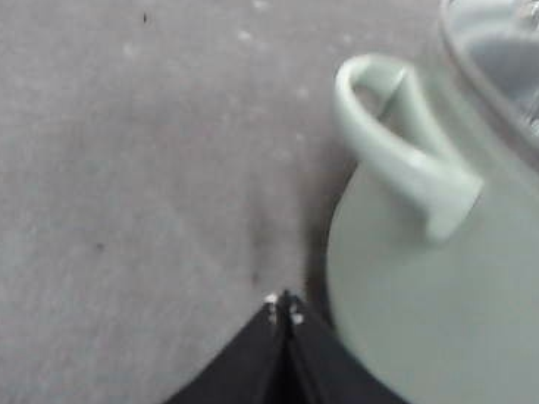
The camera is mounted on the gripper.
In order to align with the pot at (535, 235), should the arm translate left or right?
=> I'm going with right.
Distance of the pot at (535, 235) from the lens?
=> It's roughly 7.6 in from the lens.
